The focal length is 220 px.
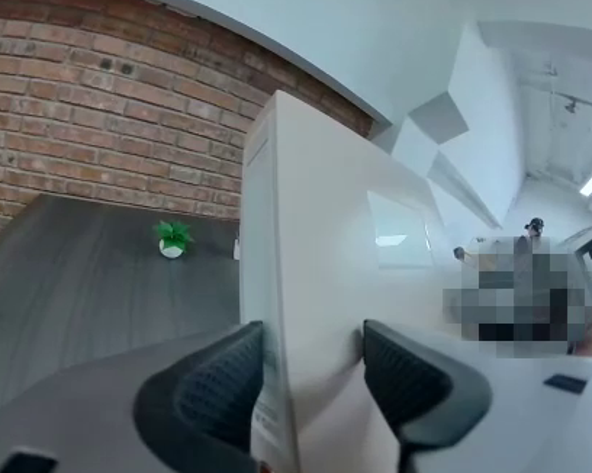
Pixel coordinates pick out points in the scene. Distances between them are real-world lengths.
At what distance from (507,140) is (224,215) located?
3213mm

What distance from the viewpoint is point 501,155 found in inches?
74.58

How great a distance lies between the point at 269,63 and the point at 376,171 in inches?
31.78

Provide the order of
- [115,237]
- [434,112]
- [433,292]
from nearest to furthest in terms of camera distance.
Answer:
[433,292] < [115,237] < [434,112]

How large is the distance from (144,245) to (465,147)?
2.016 m

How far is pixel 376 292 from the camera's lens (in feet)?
0.366

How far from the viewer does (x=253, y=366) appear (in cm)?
8.3

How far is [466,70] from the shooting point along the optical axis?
684mm

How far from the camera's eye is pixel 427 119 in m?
0.877

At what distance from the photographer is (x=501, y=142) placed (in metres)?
1.761

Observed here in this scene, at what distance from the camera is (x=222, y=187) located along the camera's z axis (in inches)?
32.49

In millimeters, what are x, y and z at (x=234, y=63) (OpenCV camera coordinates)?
(-223, -594, 612)

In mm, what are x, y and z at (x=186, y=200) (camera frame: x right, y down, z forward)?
(-415, -129, 778)

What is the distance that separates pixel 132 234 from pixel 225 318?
37.8 centimetres

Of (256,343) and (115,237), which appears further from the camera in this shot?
(115,237)

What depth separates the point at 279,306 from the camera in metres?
0.088

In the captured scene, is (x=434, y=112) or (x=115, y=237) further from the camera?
(x=434, y=112)

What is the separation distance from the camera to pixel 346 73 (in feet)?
2.225

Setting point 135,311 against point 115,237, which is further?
point 115,237

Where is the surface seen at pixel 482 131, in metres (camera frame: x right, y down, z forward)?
(1.625, -0.891, 1.399)

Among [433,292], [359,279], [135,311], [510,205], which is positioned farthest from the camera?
[510,205]

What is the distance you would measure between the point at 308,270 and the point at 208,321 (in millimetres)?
400

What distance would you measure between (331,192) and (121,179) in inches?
32.20
